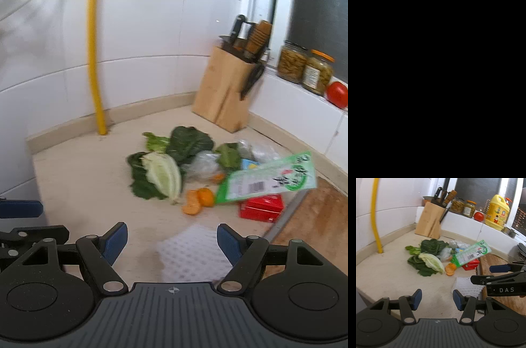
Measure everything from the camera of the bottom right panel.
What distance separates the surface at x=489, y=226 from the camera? 540 millimetres
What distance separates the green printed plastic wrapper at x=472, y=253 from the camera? 361 millimetres
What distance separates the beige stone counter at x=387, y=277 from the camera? 262 millimetres
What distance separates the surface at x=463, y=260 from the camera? 365 millimetres
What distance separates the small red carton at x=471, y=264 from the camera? 368 millimetres
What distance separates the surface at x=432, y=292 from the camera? 262 millimetres
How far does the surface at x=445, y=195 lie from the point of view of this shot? 439 millimetres
